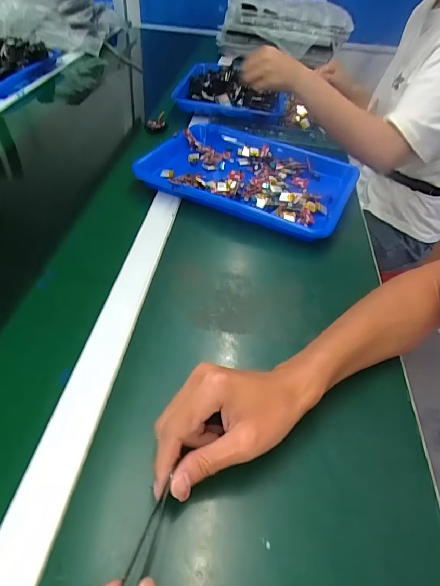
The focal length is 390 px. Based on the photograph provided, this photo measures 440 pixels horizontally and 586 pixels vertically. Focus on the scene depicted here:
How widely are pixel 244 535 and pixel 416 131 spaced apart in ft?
2.298

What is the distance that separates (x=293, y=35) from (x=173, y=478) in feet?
4.109

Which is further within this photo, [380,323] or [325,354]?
[380,323]

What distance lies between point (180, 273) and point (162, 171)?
244 mm

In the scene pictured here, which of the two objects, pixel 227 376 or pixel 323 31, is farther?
pixel 323 31

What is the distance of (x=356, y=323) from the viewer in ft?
1.294

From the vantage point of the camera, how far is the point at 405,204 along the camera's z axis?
0.875 m

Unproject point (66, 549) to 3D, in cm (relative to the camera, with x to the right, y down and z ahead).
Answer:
(-11.2, 18.8, 28.4)

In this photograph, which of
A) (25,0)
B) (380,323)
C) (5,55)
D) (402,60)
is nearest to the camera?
(380,323)

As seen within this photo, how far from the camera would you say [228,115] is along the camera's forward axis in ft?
2.755

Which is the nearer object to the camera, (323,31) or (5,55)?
(5,55)

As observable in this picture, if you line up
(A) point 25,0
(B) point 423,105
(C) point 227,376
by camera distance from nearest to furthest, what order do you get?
1. (C) point 227,376
2. (B) point 423,105
3. (A) point 25,0

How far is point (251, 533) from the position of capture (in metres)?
0.296

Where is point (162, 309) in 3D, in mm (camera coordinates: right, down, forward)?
(-65, 19, 437)

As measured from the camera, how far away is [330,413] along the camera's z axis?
0.365m

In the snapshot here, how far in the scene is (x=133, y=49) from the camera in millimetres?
1520

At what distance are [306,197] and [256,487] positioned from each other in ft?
1.458

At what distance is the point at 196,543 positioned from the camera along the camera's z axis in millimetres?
288

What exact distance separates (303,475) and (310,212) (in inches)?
15.46

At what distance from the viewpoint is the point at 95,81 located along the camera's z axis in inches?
49.59

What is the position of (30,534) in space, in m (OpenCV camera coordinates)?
(-0.143, 0.182, 0.293)

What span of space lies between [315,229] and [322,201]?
0.309ft

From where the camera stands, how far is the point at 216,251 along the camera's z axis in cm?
54.1
